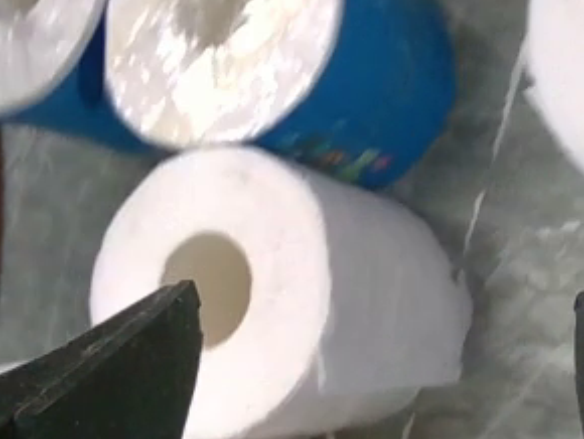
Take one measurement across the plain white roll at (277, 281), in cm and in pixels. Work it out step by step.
Physical span ≈ 9.7 cm
Edge pixels: (262, 154), (296, 436)
Span in pixels = √((296 − 262)² + (436 − 154)²) = 284 px
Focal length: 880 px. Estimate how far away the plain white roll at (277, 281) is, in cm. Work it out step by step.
Depth = focal length × physical span / span in pixels = 880 × 9.7 / 284 = 30.1 cm
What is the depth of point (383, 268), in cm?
31.1
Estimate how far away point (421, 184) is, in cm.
38.5
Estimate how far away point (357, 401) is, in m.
0.313
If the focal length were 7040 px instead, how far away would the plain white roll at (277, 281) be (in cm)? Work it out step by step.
Depth = focal length × physical span / span in pixels = 7040 × 9.7 / 284 = 240.5 cm
